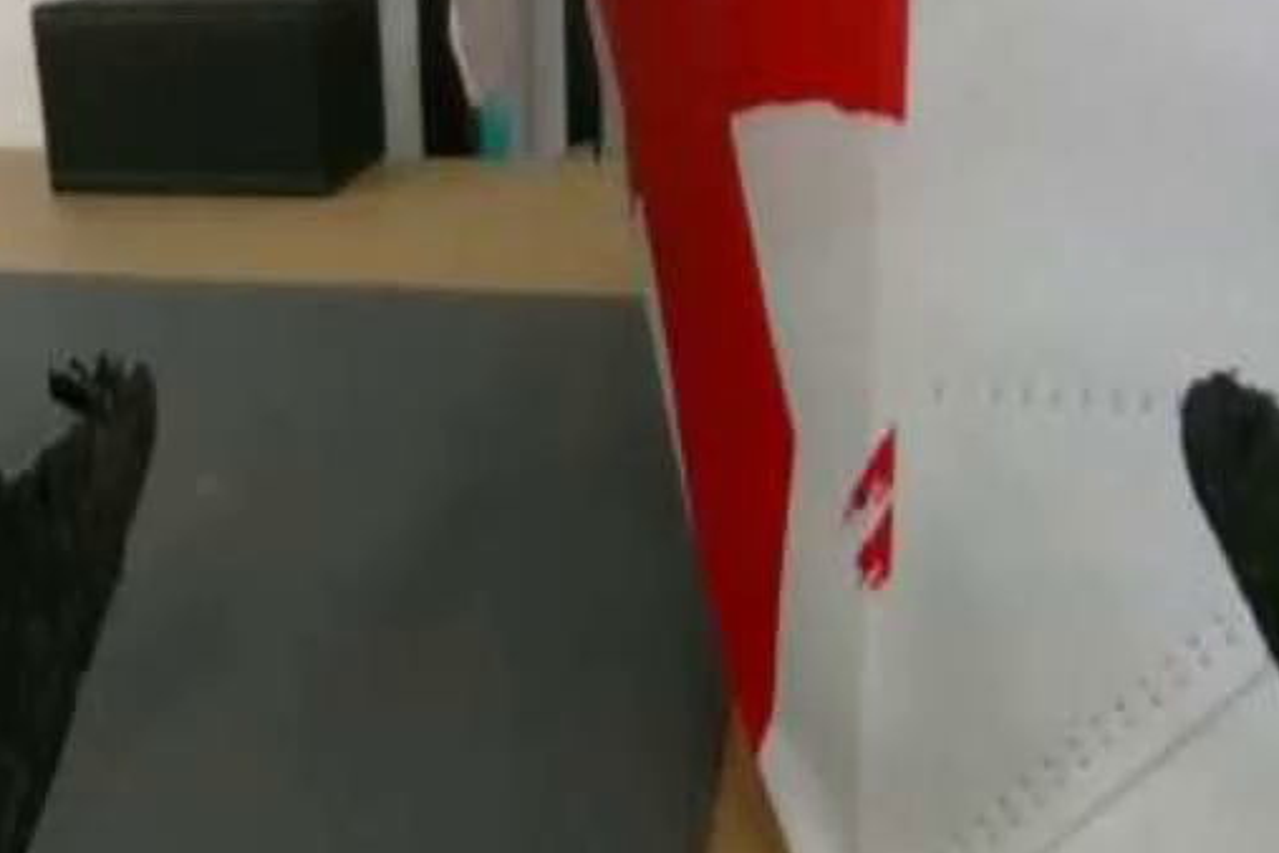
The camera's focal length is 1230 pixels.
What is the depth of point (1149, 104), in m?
0.217
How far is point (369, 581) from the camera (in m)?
0.418
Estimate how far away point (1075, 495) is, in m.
0.231
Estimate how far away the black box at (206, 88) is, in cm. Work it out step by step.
Physical size ≈ 22.6 cm
Edge pixels: (39, 88), (382, 88)
Apparent size = 382 - 39 = 343 px
Depth = focal length × physical size / apparent size = 1230 × 22.6 / 343 = 81.0 cm
